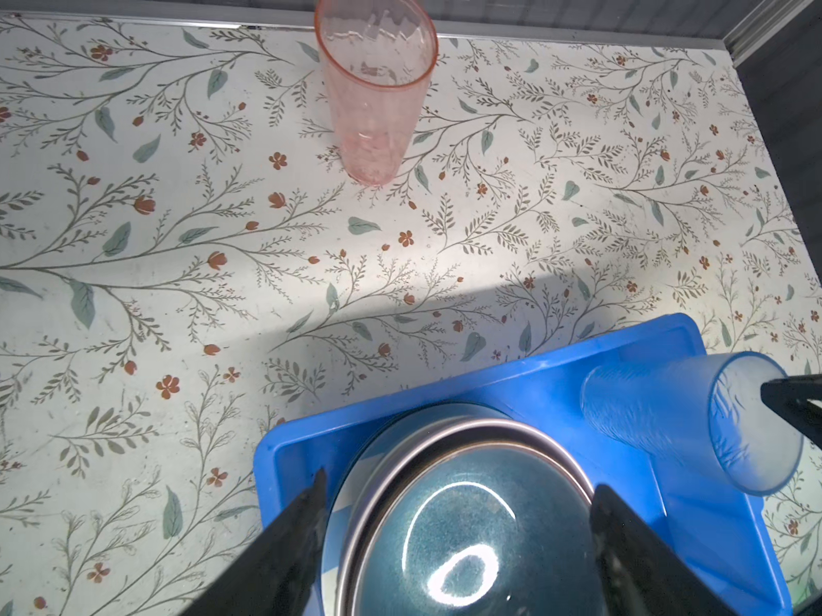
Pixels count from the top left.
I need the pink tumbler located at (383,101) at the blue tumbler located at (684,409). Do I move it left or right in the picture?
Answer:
right
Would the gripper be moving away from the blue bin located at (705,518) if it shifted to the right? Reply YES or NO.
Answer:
NO
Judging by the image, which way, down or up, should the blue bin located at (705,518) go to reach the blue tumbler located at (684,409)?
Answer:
up
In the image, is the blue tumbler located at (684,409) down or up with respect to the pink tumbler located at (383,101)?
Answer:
down
